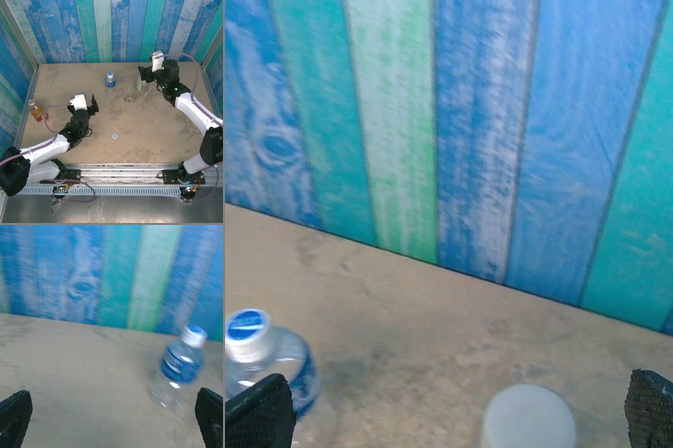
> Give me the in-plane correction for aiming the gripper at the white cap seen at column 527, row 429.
Right: 1.2 inches, down: 3.0 inches
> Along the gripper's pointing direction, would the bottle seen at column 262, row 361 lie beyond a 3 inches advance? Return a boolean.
True
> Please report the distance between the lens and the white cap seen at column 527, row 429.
Approximately 7.0 inches
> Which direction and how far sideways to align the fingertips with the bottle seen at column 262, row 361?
Left: 5.2 inches
